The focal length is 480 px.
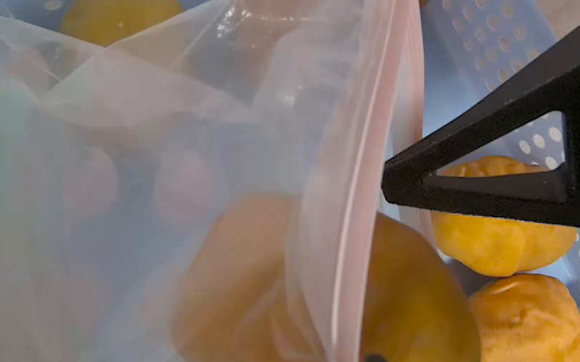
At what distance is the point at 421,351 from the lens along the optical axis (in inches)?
4.61

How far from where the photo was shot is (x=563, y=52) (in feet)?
0.426

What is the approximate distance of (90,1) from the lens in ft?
0.825

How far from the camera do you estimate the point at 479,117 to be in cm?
14.0

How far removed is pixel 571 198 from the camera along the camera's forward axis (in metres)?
0.150

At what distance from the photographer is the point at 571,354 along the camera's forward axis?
240 mm

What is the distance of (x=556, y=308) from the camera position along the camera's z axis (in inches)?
9.67

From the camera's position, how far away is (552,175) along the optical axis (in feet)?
0.511
